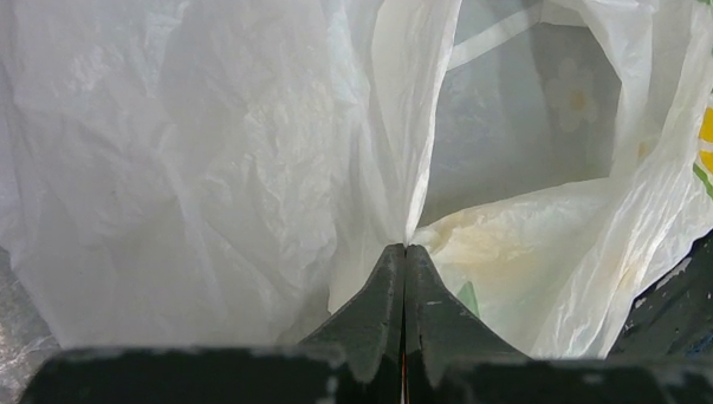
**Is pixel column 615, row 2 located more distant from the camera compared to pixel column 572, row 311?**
yes

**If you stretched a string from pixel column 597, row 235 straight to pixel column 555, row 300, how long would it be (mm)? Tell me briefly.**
Close to 29 mm.

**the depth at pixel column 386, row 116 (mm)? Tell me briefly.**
163 mm, roughly.

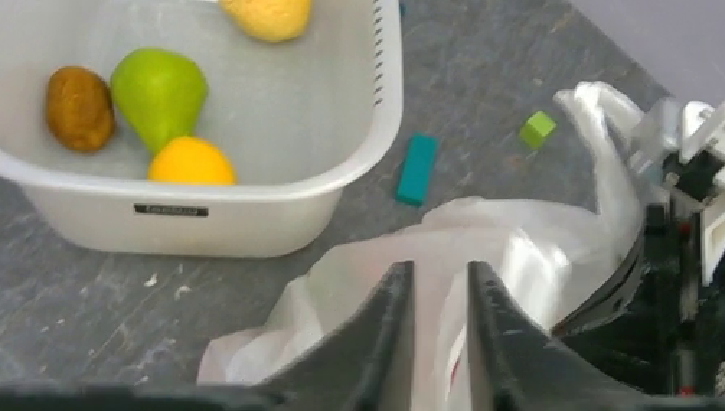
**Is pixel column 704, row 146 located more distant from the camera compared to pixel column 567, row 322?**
no

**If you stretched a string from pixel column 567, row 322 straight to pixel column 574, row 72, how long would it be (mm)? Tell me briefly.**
Close to 444 mm.

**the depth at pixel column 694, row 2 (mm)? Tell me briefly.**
683 mm, roughly.

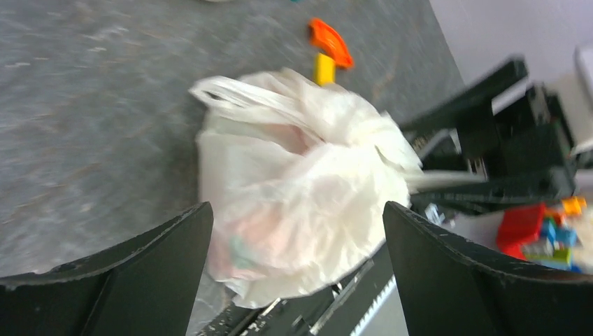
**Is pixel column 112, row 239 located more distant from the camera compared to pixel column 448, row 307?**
yes

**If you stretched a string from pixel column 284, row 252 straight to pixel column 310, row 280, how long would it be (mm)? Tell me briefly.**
Close to 39 mm.

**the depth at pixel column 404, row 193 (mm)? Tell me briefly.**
275 mm, roughly.

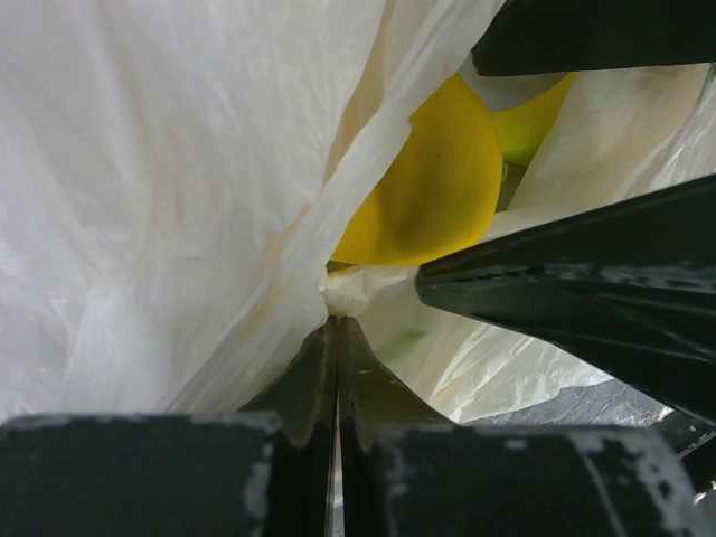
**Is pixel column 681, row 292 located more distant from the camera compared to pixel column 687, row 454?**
no

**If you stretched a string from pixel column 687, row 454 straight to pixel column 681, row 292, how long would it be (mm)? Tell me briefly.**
Close to 169 mm.

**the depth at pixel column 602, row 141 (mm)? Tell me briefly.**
147 mm, roughly.

